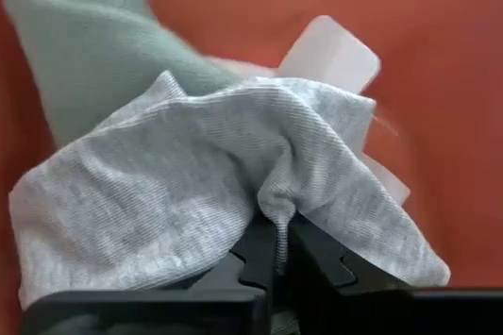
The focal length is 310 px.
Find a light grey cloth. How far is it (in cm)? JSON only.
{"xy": [133, 208], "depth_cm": 8.5}
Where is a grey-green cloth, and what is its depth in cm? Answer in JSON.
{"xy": [100, 48], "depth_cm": 9.6}
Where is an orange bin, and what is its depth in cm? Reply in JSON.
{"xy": [462, 50], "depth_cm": 12.3}
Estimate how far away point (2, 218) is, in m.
0.109
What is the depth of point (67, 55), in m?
0.096
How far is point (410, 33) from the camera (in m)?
0.129
